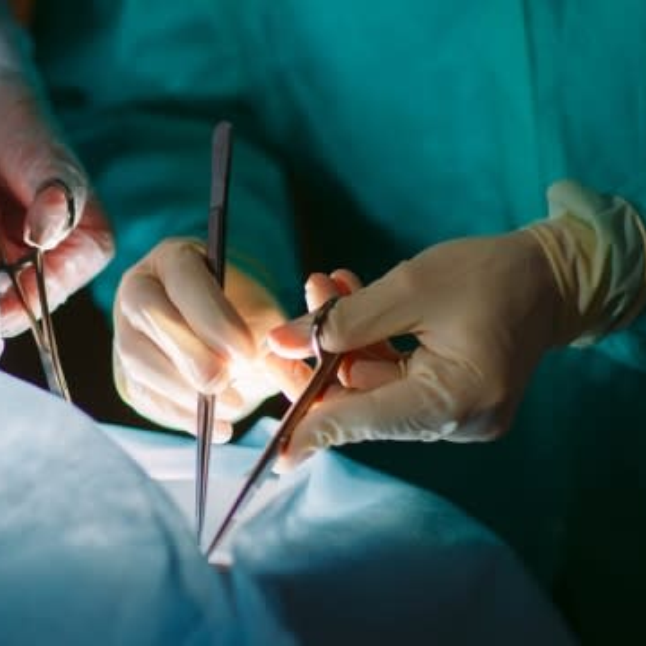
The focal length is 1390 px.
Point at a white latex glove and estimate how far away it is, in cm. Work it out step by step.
Position in the image: (478, 325)
Edges: (277, 465), (643, 228)
Apparent span = √((643 - 277)² + (465 - 228)²) = 436 px
Actual span ≈ 19.9 cm
Depth = focal length × actual span / apparent span = 1390 × 19.9 / 436 = 63.4 cm
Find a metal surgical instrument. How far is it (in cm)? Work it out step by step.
Position in the image: (219, 273)
Edges: (198, 539), (223, 122)
Apparent span = √((223 - 198)² + (539 - 122)²) = 418 px
Actual span ≈ 19.1 cm
Depth = focal length × actual span / apparent span = 1390 × 19.1 / 418 = 63.5 cm
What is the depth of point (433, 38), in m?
0.714
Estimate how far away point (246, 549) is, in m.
0.598
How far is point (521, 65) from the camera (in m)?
0.692
